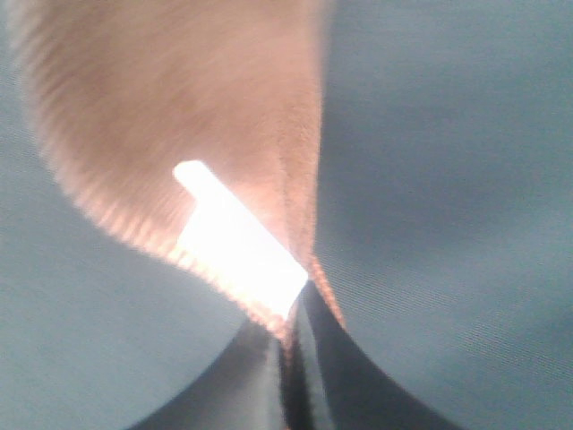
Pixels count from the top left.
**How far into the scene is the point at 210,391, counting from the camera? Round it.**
That's 7 centimeters.

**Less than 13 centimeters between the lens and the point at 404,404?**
Yep

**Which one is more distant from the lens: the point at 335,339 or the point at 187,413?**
The point at 335,339, it's more distant.

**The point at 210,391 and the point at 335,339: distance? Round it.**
Straight line: 3 centimeters.

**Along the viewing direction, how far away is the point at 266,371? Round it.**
That's 7 centimeters.

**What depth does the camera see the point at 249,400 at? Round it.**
About 7 centimeters.

